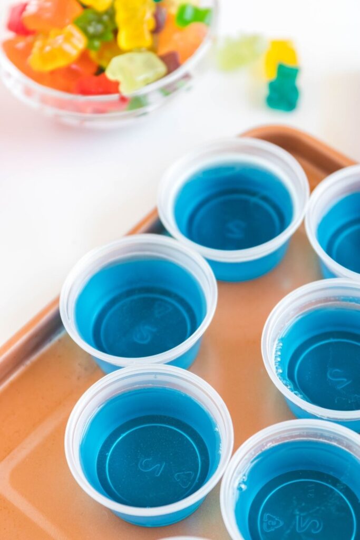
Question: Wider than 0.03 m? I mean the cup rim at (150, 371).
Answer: Yes

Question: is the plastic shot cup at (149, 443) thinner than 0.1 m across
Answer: Yes

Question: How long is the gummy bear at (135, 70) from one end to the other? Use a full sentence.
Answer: The real-world length of the gummy bear at (135, 70) comes to approximately 0.026 m.

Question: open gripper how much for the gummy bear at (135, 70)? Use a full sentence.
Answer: Edge to edge, the gummy bear at (135, 70) spans 0.016 m.

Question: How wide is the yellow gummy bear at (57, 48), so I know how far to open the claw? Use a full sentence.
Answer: The yellow gummy bear at (57, 48) is roughly 0.016 m across.

